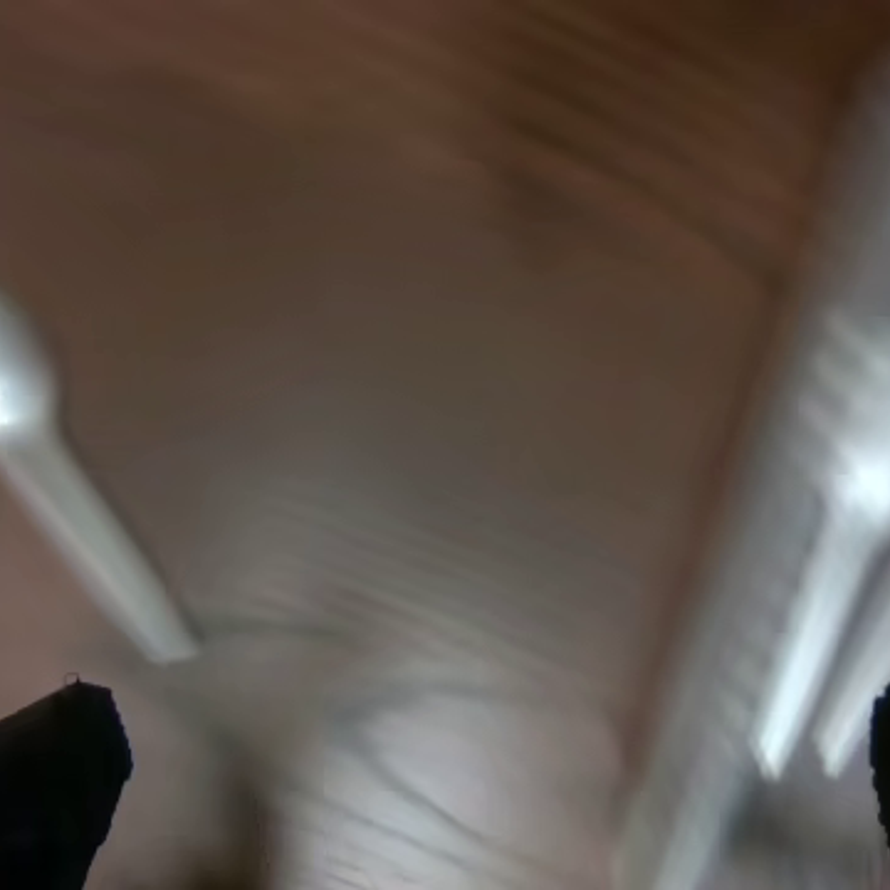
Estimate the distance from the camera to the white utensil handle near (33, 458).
30.9 cm

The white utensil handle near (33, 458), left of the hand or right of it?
left

